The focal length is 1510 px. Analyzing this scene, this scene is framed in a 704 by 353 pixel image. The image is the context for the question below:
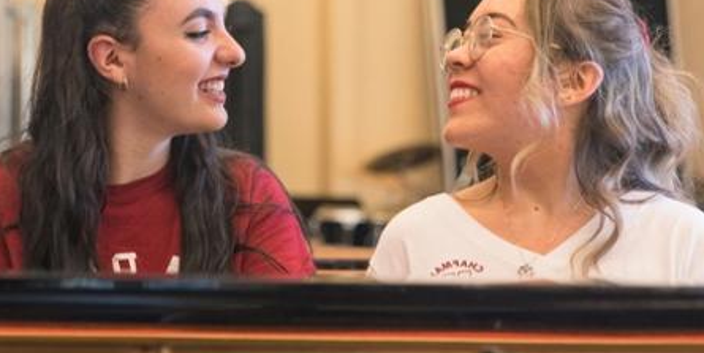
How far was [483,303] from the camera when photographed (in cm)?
153

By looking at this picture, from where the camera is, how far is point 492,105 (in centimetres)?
233

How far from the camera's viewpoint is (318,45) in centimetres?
610

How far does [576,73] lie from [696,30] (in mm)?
4370

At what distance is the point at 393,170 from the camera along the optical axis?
6.07m

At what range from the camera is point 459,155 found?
19.8 feet

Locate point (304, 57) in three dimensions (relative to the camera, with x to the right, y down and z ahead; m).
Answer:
(-0.19, -0.48, 6.10)

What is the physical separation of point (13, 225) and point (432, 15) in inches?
156

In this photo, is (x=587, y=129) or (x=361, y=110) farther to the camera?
(x=361, y=110)

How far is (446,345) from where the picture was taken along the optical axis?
1559mm

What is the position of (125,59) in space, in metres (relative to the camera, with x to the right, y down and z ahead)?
(-0.37, -0.19, 2.44)

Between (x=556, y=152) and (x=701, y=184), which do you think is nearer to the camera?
(x=556, y=152)

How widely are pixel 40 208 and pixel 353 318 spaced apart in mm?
880

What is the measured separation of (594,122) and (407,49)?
3.83 meters

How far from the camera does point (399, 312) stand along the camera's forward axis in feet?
5.01

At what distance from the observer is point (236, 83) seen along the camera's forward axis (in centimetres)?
558

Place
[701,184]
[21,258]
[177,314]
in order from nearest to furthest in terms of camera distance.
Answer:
[177,314] → [21,258] → [701,184]

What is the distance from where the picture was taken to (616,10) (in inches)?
95.8

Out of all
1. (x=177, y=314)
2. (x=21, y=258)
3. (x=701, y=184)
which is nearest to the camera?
(x=177, y=314)

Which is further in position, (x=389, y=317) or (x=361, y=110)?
(x=361, y=110)

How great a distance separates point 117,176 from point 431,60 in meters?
3.87

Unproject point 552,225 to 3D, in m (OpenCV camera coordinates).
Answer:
(0.31, 0.08, 2.33)

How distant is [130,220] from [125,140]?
0.15 m
